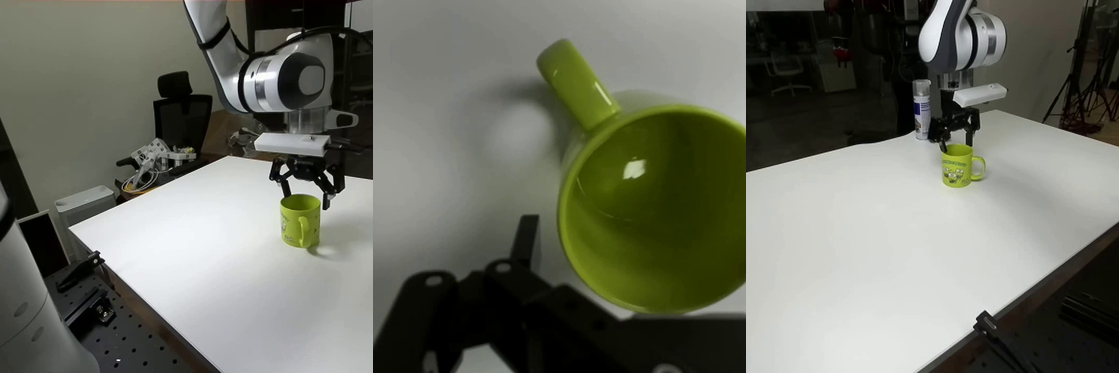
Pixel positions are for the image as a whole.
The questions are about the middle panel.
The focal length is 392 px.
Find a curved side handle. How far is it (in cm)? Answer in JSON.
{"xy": [576, 84], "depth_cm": 15.9}
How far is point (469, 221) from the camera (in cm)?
25.1
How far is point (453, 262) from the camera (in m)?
0.260
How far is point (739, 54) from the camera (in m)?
0.220
